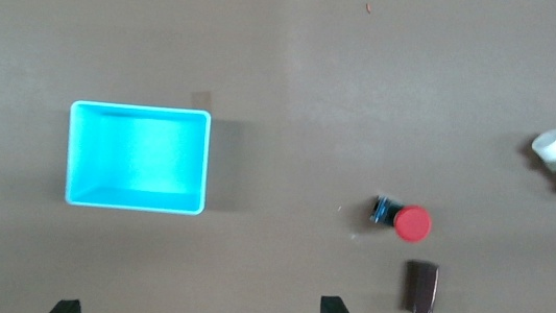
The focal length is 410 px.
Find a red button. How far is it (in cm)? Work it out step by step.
Pixel: (411, 220)
Opposite edges: (394, 223), (431, 223)
Apparent span = 431 - 394 = 37 px
Real span ≈ 3.8 cm
Depth = focal length × real span / apparent span = 410 × 3.8 / 37 = 42.1 cm
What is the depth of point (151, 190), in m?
0.491
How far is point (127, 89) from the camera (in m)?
0.483
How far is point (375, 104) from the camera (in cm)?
48.6
